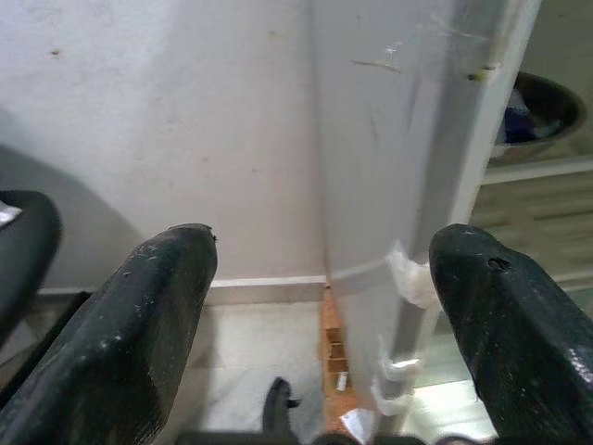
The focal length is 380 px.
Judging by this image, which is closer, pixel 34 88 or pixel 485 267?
pixel 485 267

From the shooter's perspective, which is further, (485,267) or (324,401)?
(324,401)

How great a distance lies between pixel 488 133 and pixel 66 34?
2.080 ft

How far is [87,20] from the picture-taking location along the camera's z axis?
21.64 inches

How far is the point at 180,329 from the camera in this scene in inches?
2.99

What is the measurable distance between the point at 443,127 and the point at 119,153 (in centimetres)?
67.2

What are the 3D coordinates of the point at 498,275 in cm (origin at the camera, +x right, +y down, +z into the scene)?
(3.8, 1.0, 7.3)

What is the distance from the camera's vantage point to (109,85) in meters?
0.61

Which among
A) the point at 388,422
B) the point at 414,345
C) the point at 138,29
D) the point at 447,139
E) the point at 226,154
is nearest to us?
the point at 447,139

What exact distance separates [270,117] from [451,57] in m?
0.54

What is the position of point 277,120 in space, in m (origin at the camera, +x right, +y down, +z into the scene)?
(-0.039, -0.181, 0.658)

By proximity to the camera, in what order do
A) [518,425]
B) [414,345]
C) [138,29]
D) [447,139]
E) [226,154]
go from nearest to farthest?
[518,425]
[447,139]
[414,345]
[138,29]
[226,154]

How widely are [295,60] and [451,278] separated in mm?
568

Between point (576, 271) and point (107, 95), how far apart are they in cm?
71.2

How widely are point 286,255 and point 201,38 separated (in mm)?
486

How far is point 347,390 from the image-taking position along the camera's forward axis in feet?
2.11

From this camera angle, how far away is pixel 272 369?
0.87 meters

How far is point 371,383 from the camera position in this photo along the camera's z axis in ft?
1.35

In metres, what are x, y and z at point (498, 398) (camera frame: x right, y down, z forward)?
(0.038, 0.033, 0.072)

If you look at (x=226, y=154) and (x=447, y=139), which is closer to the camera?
(x=447, y=139)

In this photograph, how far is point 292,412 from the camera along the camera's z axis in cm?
80.2

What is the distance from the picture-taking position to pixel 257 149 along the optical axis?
27.52 inches

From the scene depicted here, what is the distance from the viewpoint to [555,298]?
0.07 meters
